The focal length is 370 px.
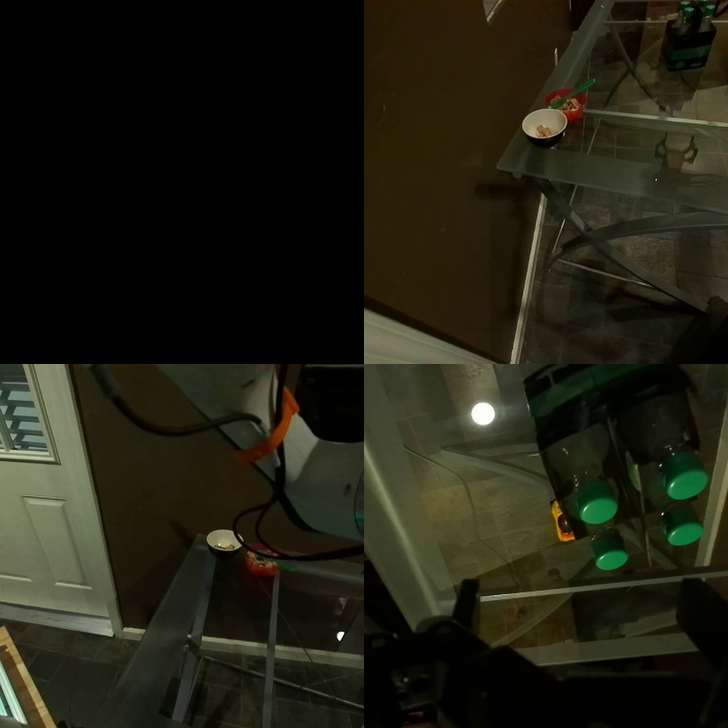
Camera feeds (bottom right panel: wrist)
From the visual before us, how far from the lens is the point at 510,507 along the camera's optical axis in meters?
0.495

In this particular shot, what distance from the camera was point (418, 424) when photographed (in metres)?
0.384

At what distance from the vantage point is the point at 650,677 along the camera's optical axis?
98 mm

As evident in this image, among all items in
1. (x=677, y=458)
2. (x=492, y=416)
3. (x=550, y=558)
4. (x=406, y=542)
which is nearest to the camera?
(x=677, y=458)

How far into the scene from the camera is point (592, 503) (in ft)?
0.800

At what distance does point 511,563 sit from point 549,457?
1.124ft

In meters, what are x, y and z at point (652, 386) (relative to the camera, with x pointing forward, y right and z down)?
(0.252, 0.069, -0.105)

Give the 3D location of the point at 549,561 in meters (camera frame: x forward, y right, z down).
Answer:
(0.595, 0.005, 0.025)

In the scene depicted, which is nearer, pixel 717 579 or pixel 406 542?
pixel 406 542

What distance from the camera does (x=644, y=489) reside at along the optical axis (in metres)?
0.270

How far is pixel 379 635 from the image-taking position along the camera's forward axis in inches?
4.08

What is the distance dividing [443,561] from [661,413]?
1.323 ft

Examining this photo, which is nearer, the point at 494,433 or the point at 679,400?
the point at 679,400

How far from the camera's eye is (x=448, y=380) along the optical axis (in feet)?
1.172

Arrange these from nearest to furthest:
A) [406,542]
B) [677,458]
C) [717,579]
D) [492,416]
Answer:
[677,458]
[492,416]
[406,542]
[717,579]

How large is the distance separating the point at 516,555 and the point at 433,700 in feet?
1.508

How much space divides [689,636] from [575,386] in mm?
206

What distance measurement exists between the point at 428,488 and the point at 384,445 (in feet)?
0.241

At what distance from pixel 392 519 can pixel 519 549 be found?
18.8cm

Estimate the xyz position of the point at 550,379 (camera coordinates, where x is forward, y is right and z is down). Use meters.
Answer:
(0.309, 0.003, -0.138)

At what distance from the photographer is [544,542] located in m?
0.555

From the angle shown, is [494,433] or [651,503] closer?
[651,503]

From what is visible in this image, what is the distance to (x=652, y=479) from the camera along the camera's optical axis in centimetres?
26.3
